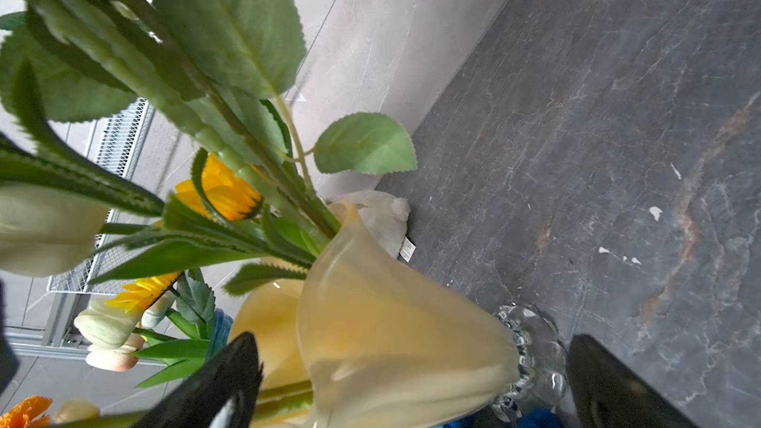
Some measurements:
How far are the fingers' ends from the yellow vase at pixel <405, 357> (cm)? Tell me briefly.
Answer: 7.5 cm, roughly.
